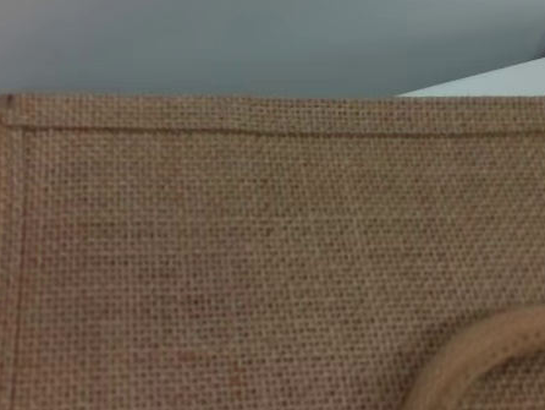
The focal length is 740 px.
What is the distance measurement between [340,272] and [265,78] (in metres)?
0.089

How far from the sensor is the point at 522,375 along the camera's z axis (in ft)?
0.730

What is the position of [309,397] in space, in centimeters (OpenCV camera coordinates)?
(1.0, 5.3, 20.9)

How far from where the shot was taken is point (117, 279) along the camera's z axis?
216 mm

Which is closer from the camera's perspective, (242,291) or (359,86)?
(242,291)

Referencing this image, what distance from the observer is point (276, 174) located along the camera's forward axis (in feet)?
0.794

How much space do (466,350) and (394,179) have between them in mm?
62

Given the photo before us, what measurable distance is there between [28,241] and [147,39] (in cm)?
7.9

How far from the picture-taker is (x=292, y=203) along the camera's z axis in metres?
0.238

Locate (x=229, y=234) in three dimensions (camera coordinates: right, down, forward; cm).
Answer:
(-1.3, 0.9, 22.9)

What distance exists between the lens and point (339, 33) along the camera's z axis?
0.912 feet

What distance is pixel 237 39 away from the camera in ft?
0.858

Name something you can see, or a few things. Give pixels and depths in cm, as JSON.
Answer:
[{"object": "bag", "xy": [227, 284], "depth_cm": 22.1}, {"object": "strap", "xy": [471, 371], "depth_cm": 21.4}]

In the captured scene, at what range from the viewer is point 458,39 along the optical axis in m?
0.306

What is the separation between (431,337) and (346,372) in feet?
0.096

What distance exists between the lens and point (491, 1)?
295 mm

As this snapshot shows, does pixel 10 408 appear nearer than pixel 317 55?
Yes
